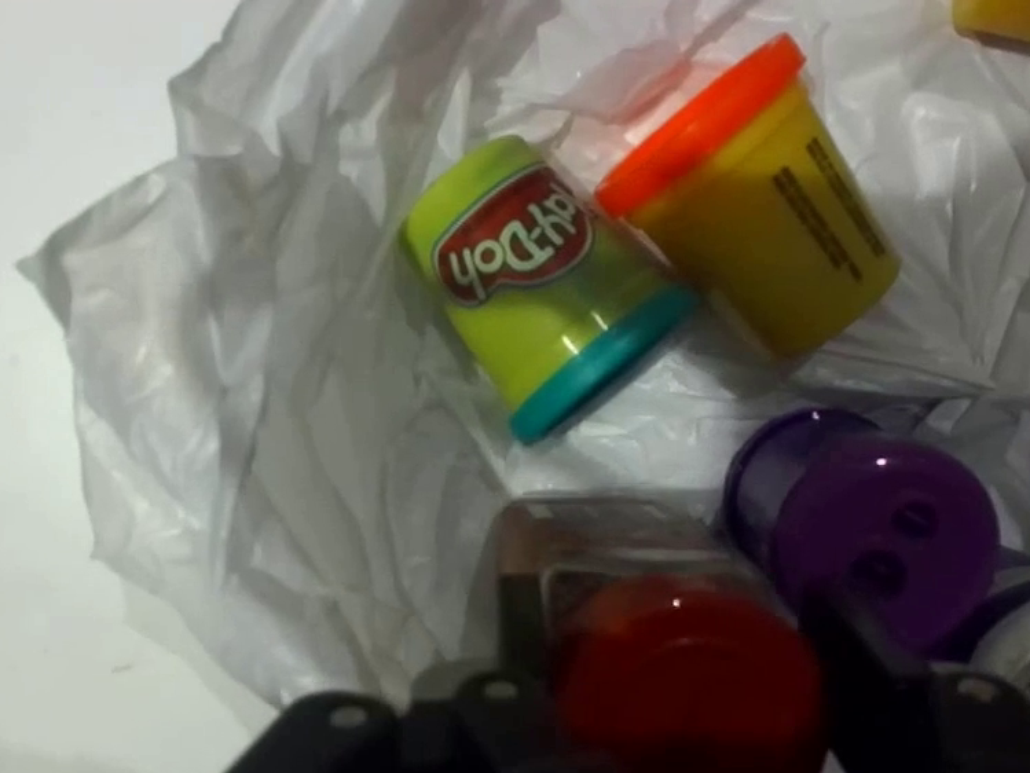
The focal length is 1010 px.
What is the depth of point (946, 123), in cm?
24.0
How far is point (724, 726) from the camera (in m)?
0.147
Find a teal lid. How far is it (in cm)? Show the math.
Position in the image: (633, 334)
Opposite edges: (515, 434), (687, 290)
Size in the image = sqrt((687 - 515)**2 + (434 - 290)**2) = 224 px
Real size ~ 4.7 cm
Distance = focal length * real size / size in the image = 1010 * 4.7 / 224 = 21.2 cm
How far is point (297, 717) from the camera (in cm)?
11.7
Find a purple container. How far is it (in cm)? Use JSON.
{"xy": [858, 506], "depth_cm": 20.0}
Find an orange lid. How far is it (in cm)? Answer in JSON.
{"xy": [713, 118], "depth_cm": 19.8}
